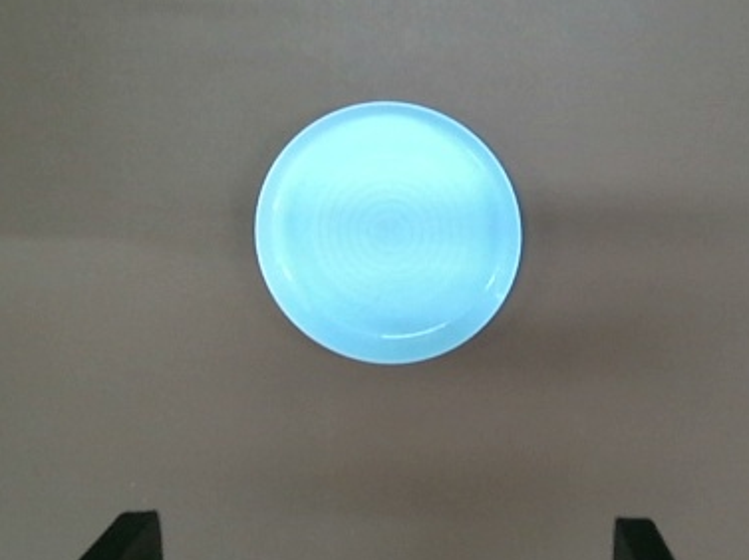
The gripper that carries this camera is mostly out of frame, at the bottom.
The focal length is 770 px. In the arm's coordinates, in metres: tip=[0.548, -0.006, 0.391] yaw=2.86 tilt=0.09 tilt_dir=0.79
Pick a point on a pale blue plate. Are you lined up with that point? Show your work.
Pale blue plate: at (386, 231)
Where the gripper would land: (450, 231)
Error right in the picture ≈ -0.046 m
Error up in the picture ≈ 0.000 m
Picture right, in the arm's axes = (cos(yaw), sin(yaw)) = (cos(2.86), sin(2.86)) = (-0.961, 0.278)
Picture up, in the arm's axes = (-sin(yaw), cos(yaw)) = (-0.278, -0.961)
Move = error right × picture right + error up × picture up = -0.046 × (-0.961, 0.278) + 0.000 × (-0.278, -0.961) = (0.044, -0.013) m
New position = tip + move = (0.548, -0.006) + (0.044, -0.013) = (0.592, -0.019) m
Distance to move = √(0.044² + (-0.013)²) = 0.046 m
Lined up (within 0.02 m)? 0.046 ≥ 0.02, so no
